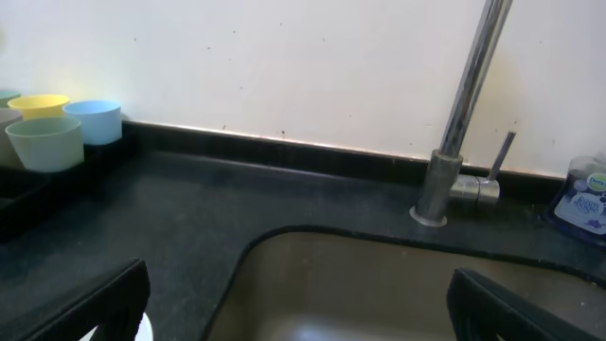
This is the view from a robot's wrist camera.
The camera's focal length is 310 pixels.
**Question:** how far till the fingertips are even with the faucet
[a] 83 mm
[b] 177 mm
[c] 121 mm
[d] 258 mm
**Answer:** d

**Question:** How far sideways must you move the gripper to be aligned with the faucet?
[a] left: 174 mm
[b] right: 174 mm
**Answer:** b

